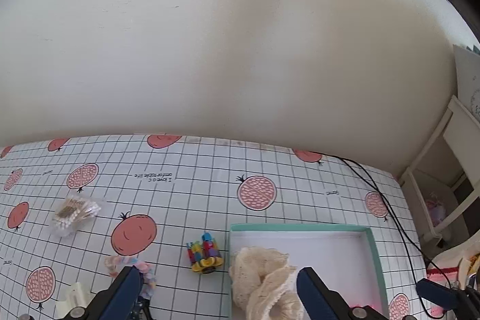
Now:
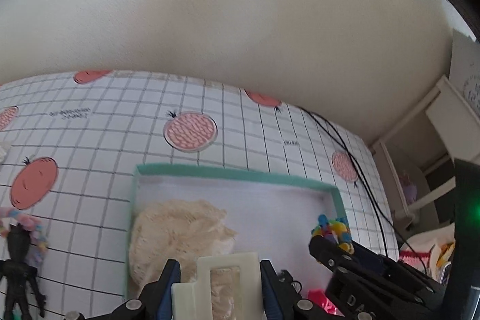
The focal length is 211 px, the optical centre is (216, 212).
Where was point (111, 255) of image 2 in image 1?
[211, 288]
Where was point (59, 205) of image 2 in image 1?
[163, 253]
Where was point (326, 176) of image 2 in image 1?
[361, 217]
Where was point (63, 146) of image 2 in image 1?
[156, 206]
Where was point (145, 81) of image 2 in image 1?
[212, 147]
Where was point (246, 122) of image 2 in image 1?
[297, 179]
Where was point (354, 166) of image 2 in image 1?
[384, 203]
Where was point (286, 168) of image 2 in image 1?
[329, 216]
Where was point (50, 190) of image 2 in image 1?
[152, 242]
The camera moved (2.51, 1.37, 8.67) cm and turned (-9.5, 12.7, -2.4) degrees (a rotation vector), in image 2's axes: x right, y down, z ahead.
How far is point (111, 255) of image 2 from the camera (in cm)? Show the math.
In image 1: (211, 288)
Lens distortion: too large to triangulate
Estimated depth: about 16.5 cm
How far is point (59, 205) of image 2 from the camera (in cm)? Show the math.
In image 1: (163, 253)
Lens distortion: too large to triangulate
Estimated depth: about 16.5 cm
